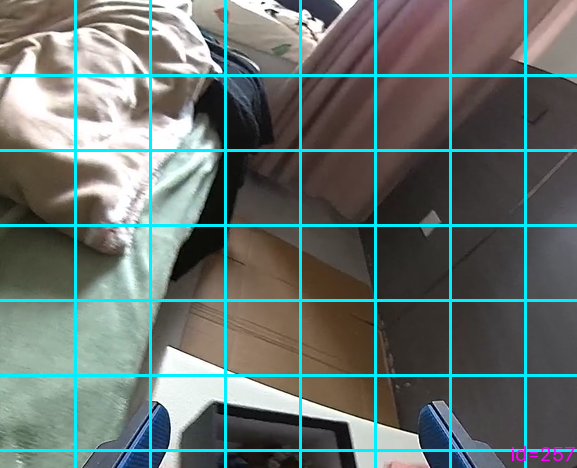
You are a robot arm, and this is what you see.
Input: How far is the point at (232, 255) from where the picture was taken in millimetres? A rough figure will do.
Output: In camera coordinates, the point at (232, 255) has a depth of 1133 mm.
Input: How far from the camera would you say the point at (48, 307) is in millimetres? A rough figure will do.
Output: The image puts the point at (48, 307) at a depth of 221 mm.
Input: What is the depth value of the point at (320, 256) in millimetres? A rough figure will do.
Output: Relative to the camera, the point at (320, 256) sits at a depth of 1424 mm.
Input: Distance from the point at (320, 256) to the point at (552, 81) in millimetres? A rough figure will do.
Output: From the point at (552, 81) to the point at (320, 256) it is 1194 mm.
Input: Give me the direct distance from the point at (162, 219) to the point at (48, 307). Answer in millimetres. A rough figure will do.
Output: A string stretched from the point at (162, 219) to the point at (48, 307) would measure 179 mm.
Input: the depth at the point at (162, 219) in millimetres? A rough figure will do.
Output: The z-distance from the camera to the point at (162, 219) is 383 mm.
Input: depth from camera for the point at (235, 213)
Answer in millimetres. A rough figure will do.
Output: As far as I can tell, the point at (235, 213) is 1325 mm from the camera.
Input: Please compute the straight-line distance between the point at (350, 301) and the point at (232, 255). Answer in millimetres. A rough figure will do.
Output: Measured point to point, the point at (350, 301) and the point at (232, 255) are 482 mm apart.
